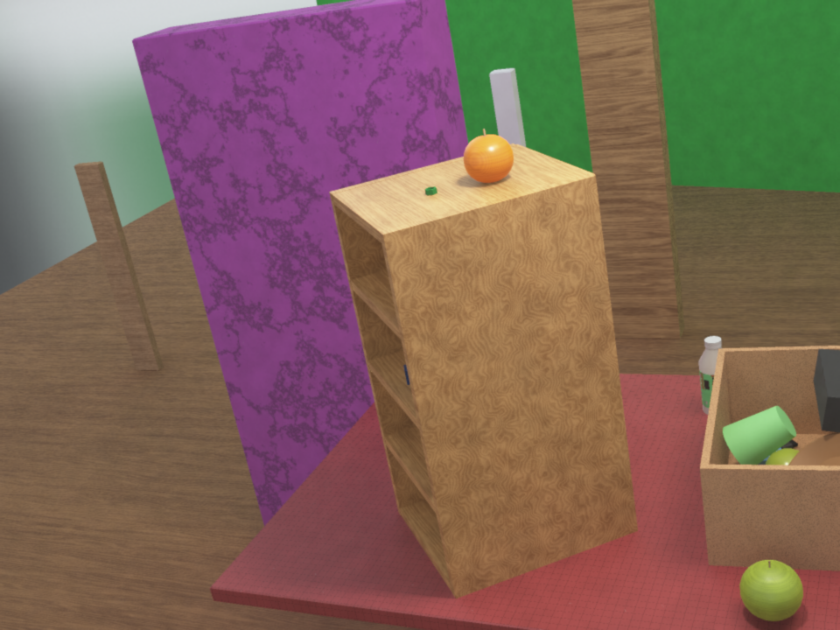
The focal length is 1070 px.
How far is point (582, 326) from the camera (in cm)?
157.5
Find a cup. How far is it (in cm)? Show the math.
Pixel: (759, 435)
Endpoints: (731, 449), (792, 424)
Span in the image = √((792 − 731)² + (449 − 424)²) = 66 px
Real span ≈ 10.5 cm
Depth = focal length × real span ÷ span in the image = 1070 × 10.5 ÷ 66 = 170.2 cm
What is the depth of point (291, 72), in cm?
244.9
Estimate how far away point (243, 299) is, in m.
2.782
